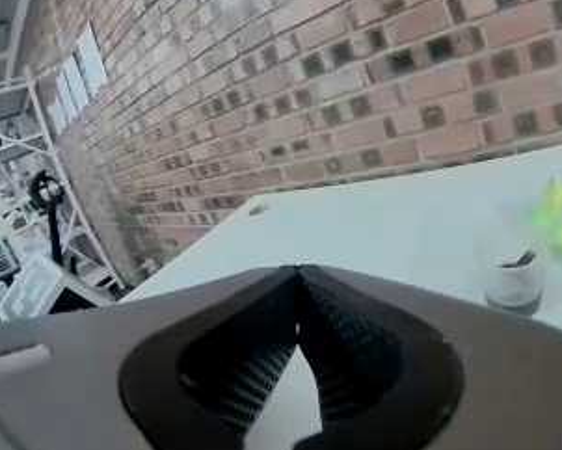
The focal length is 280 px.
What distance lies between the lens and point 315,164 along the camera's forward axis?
2.197 feet

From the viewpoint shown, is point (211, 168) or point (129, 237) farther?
point (129, 237)

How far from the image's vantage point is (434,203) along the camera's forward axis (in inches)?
16.73

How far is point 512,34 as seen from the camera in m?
0.303

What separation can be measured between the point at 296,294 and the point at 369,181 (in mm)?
540

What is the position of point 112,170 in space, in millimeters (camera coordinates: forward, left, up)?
(1365, 893, 240)

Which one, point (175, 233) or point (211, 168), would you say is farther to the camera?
point (175, 233)

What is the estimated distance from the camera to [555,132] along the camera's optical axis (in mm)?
357

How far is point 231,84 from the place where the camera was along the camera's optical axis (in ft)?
2.184

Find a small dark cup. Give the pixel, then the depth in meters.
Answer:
(510, 285), 0.196 meters

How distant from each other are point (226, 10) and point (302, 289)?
0.710 meters

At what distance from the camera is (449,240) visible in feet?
1.121

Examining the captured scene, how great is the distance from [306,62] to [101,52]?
0.995 meters

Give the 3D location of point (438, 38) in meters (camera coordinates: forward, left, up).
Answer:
(0.371, -0.282, 0.311)

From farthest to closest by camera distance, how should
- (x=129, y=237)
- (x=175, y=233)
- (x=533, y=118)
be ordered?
(x=129, y=237) > (x=175, y=233) > (x=533, y=118)

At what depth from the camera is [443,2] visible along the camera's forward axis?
0.329 m

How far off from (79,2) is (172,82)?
808 millimetres

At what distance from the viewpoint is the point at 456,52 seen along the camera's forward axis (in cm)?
37.1
